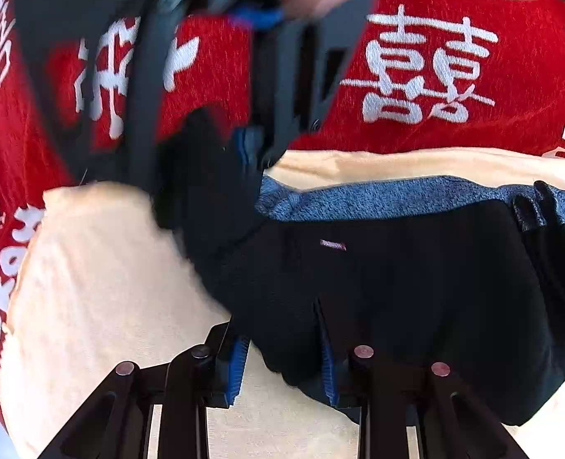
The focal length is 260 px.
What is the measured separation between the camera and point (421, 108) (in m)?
0.214

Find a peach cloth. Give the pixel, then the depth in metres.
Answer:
[94,277], 0.218 metres

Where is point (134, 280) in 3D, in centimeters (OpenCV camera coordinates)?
(-14.3, 4.9, 21.4)

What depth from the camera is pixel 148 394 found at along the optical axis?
5.9cm

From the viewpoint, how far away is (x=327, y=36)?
0.222ft

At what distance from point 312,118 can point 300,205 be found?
117mm

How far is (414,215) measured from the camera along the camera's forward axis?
19.0 cm

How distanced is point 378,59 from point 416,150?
0.368ft

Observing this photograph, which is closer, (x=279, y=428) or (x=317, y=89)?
(x=317, y=89)

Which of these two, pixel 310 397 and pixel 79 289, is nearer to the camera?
pixel 310 397

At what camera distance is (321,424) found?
14.0 centimetres

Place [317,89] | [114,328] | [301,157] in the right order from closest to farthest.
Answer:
1. [317,89]
2. [114,328]
3. [301,157]

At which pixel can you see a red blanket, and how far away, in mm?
(426, 66), 189 mm

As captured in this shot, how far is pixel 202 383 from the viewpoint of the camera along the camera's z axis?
6.6cm

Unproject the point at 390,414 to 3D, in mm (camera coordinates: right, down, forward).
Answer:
(26, 45, 46)

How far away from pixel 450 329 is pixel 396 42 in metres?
0.261

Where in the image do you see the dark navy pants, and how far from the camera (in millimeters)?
(405, 286), 164 millimeters

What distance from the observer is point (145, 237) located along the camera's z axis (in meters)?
0.241

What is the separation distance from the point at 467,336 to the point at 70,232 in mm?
444

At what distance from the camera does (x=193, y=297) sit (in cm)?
20.2
